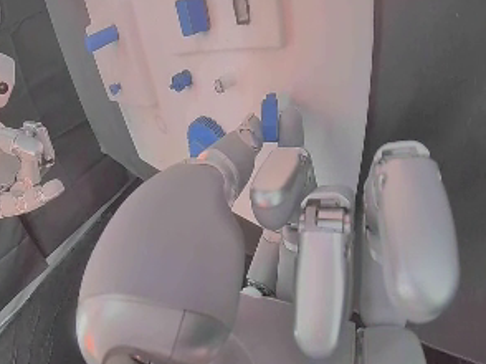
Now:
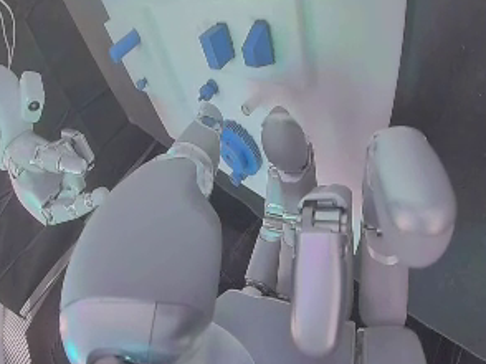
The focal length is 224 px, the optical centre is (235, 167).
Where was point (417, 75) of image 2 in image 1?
[392, 8]
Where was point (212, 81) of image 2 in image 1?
[186, 72]
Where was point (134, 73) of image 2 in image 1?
[107, 76]
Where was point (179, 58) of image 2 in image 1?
[154, 52]
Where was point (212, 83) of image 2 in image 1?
[186, 73]
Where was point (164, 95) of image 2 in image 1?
[136, 99]
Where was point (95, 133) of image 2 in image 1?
[66, 165]
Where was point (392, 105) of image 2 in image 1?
[371, 43]
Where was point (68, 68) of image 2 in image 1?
[46, 93]
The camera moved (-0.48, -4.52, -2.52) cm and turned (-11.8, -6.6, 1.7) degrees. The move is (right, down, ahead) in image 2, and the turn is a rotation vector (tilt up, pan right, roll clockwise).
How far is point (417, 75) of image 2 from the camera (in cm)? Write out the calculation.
In image 1: (392, 8)
Lens distortion: too large to triangulate
Depth ≈ 8.7 cm
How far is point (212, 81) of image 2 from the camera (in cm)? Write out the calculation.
In image 1: (186, 72)
Lens distortion: too large to triangulate
Depth ≈ 21.0 cm
